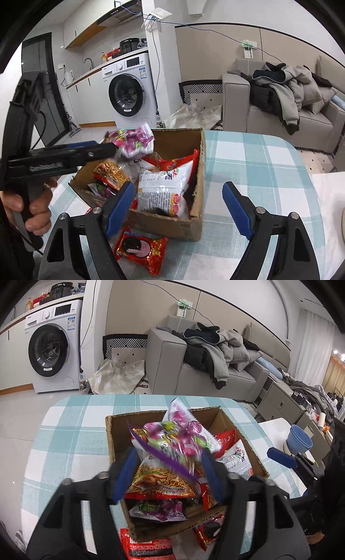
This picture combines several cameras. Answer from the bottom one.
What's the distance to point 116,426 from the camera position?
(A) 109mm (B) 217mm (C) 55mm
B
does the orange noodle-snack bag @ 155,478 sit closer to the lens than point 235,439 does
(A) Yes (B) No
A
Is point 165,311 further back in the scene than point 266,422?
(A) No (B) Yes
B
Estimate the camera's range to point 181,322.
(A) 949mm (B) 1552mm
B
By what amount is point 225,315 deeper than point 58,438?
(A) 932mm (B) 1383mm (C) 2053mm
B
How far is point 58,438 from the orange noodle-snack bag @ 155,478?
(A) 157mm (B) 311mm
B
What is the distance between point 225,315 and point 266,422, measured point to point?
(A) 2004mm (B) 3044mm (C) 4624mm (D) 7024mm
A
